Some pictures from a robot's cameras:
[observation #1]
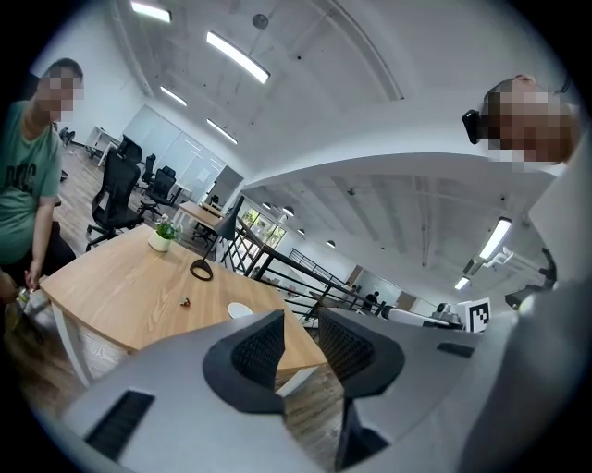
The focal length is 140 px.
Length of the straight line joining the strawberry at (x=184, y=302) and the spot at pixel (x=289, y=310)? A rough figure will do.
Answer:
That's roughly 763 mm.
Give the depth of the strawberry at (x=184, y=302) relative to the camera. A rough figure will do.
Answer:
439 mm.
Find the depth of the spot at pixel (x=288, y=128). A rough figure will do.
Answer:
About 3045 mm from the camera.
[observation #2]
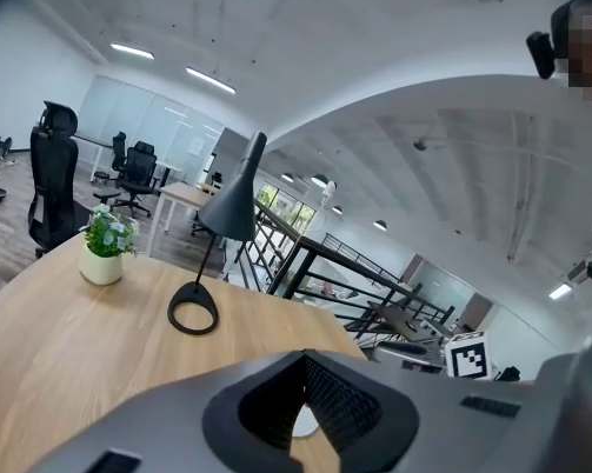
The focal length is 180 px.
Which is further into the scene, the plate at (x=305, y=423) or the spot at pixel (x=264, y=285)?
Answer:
The spot at pixel (x=264, y=285) is farther.
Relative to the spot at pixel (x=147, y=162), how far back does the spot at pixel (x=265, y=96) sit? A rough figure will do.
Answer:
1785 mm more distance.
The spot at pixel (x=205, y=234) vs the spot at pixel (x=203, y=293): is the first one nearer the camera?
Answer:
No
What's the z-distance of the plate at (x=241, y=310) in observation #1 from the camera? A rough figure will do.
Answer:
Its depth is about 649 mm.
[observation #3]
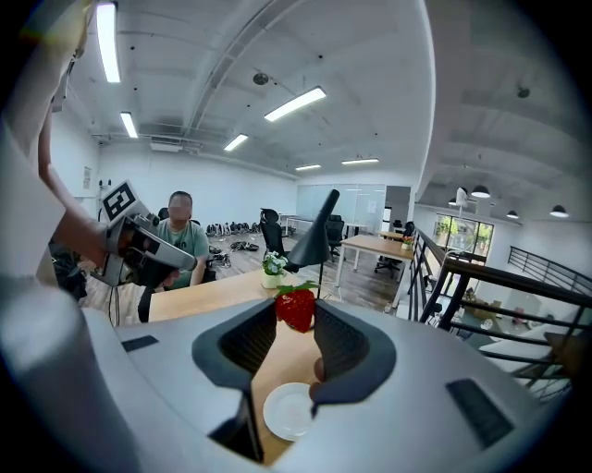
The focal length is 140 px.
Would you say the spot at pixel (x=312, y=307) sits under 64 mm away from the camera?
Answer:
No
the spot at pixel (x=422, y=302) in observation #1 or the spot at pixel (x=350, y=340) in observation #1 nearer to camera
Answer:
The spot at pixel (x=350, y=340) in observation #1 is in front.
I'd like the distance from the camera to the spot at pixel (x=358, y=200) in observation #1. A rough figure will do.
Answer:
Close to 3700 mm.
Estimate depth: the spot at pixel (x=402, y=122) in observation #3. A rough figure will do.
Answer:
The depth is 2375 mm.
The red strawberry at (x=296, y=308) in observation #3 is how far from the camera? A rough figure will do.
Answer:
98 mm, roughly.
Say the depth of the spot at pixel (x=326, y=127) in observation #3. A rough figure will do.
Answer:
It's roughly 3414 mm from the lens.
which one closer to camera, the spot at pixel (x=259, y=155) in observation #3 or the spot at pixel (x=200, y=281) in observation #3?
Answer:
The spot at pixel (x=200, y=281) in observation #3, it seems.
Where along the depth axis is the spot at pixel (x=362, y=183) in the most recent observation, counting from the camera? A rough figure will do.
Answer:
The spot at pixel (x=362, y=183) in the most recent observation sits about 4757 mm away.
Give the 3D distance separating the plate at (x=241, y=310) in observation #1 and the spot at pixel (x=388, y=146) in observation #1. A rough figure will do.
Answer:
Straight line: 1527 mm.
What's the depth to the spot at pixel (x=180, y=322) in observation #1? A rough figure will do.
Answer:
349 mm, roughly.
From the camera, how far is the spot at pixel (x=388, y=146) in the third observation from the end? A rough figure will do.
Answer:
Close to 890 mm.
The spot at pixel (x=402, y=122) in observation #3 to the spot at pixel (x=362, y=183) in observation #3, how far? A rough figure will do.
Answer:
The distance is about 2544 mm.
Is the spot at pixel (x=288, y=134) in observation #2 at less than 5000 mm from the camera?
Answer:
Yes
